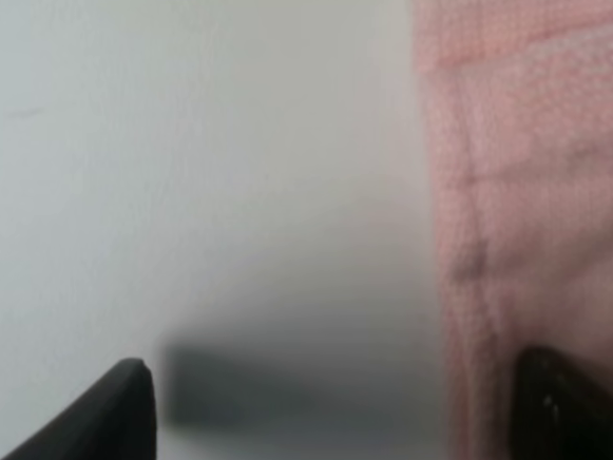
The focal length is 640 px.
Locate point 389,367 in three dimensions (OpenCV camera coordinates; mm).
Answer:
(15, 25, 117)

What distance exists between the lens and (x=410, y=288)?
0.112 m

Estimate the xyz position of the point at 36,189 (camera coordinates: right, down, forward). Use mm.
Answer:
(-47, -7, 112)

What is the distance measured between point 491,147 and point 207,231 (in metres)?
0.049

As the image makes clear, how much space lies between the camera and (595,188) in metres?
0.101

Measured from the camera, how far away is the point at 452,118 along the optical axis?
0.102 meters

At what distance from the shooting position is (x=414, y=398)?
118 mm

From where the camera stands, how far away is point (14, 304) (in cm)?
11.8

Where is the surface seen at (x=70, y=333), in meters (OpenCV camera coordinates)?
(-0.044, 0.019, 0.119)

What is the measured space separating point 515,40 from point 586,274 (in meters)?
0.039

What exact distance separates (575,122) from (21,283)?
9.8cm

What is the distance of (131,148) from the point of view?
0.359 feet

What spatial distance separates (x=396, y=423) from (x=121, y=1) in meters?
0.087

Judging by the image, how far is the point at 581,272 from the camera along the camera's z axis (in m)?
0.106

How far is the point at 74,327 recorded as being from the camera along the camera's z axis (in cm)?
11.9

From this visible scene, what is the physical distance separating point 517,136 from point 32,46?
3.14 inches

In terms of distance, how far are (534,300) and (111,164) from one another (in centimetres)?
7.5

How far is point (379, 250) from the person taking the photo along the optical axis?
111 millimetres
